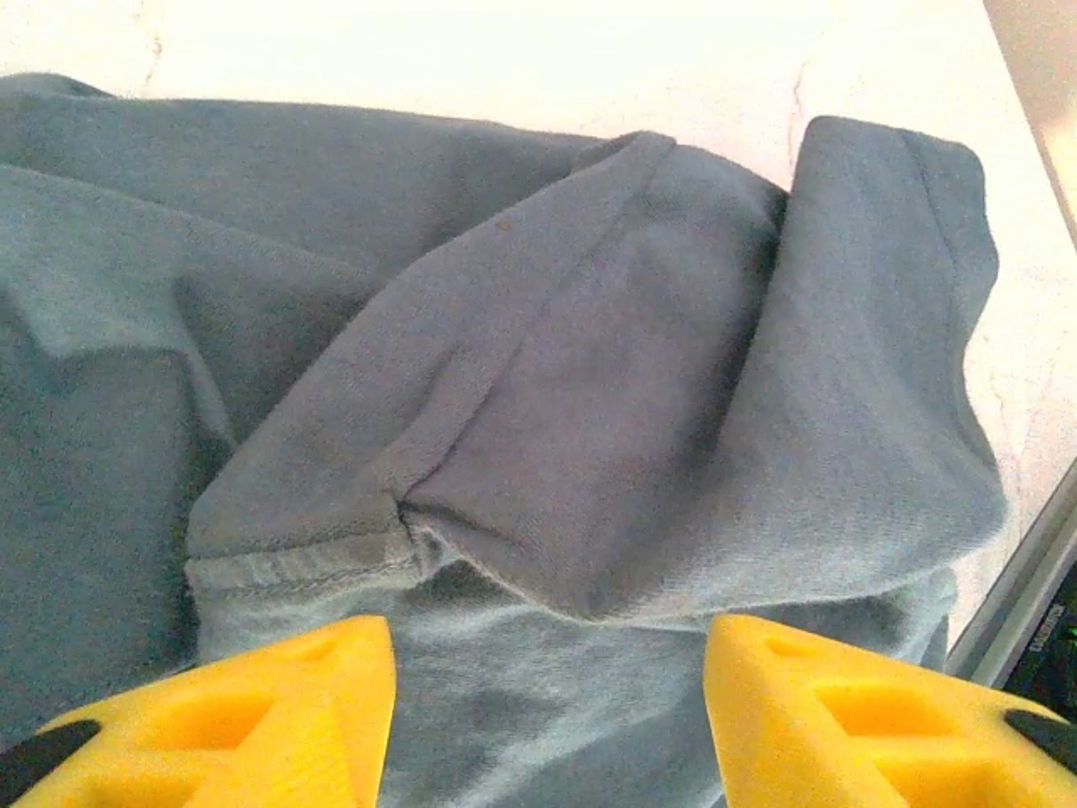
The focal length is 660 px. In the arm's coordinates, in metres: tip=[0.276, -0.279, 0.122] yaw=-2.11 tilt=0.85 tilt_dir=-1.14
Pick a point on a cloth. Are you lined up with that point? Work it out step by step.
Cloth: at (544, 399)
Going straight down, the gripper lands at: (432, 624)
Gap right in the image ~ 0.015 m
Gap up in the image ~ 0.043 m
Image right, in the arm's axes = (cos(yaw), sin(yaw)) = (cos(-2.11), sin(-2.11)) = (-0.513, -0.858)
Image up, in the arm's axes = (-sin(yaw), cos(yaw)) = (0.858, -0.513)
Move = gap right * image right + gap up * image up = 0.015 * (-0.513, -0.858) + 0.043 * (0.858, -0.513) = (0.029, -0.035) m
Target = tip + move = (0.276, -0.279) + (0.029, -0.035) = (0.305, -0.314) m
Distance to move = sqrt(0.029**2 + (-0.035)**2) = 0.045 m
Lined up (within 0.02 m)? 0.045 >= 0.02, so no
